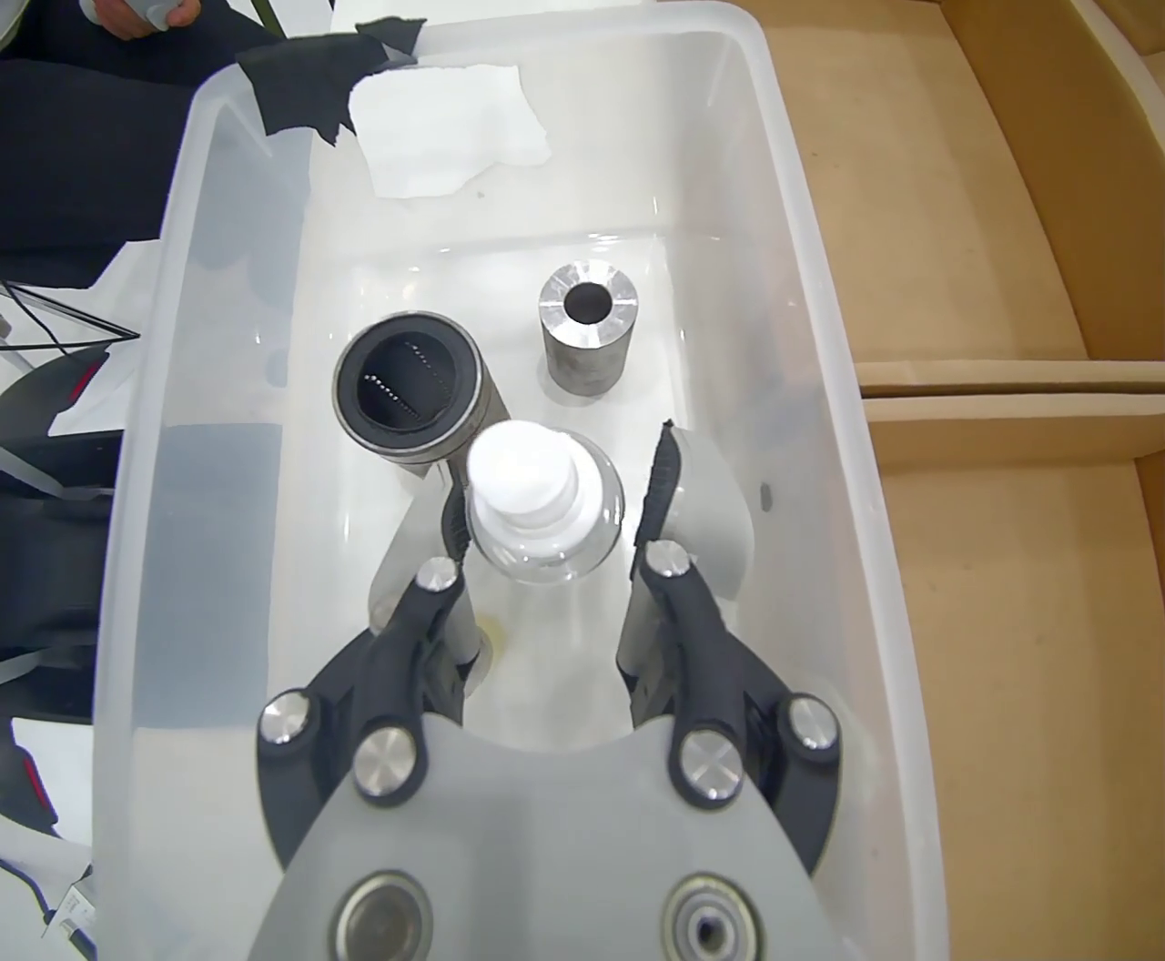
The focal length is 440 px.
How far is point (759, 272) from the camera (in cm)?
13.7
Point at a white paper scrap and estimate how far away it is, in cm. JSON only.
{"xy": [446, 128], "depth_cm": 16.7}
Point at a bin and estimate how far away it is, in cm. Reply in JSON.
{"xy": [819, 300], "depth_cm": 11.0}
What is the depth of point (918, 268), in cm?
21.2
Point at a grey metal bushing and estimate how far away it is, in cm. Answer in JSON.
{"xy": [587, 323], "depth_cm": 16.9}
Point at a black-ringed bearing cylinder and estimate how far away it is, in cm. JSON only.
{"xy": [410, 387], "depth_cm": 16.8}
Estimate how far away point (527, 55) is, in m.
0.144
